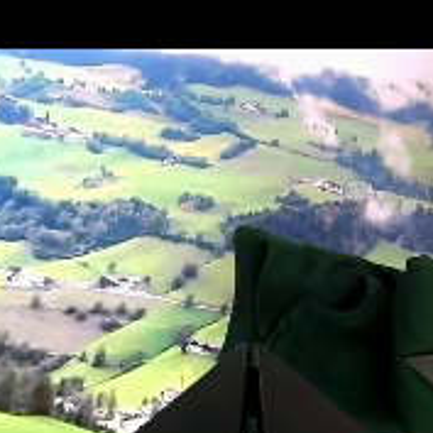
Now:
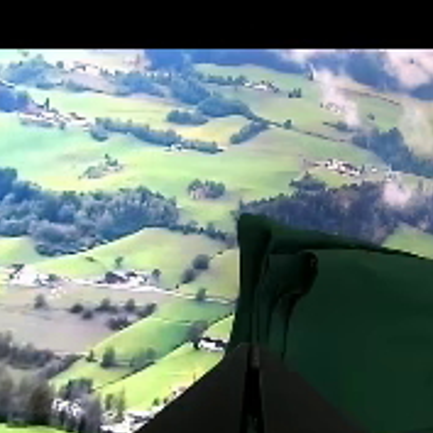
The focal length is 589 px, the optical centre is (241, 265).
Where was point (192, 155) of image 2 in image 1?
[183, 169]
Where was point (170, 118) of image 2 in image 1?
[163, 134]
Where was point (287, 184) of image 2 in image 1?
[273, 199]
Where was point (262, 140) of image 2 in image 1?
[250, 157]
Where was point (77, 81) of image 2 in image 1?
[76, 97]
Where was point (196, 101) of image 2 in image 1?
[189, 119]
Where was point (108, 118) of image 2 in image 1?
[105, 133]
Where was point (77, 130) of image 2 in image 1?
[74, 143]
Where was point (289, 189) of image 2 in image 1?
[275, 204]
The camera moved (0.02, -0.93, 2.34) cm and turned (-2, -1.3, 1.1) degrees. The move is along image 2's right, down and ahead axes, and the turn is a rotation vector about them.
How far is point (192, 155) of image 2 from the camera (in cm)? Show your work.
Same point in image 1: (183, 169)
Lens distortion: small
With the camera's turn undone = (183, 169) rotated by (2, 1.3, -1.1) degrees = (194, 149)
Disparity in y = 149 - 155 = -6 px, too small to triangulate
Depth by eye ≈ 48.9 cm
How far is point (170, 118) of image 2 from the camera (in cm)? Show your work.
Same point in image 1: (163, 134)
Lens distortion: small
With the camera's turn undone = (163, 134) rotated by (2, 1.3, -1.1) degrees = (173, 114)
Disparity in y = 114 - 118 = -4 px, too small to triangulate
Depth by eye ≈ 48.5 cm
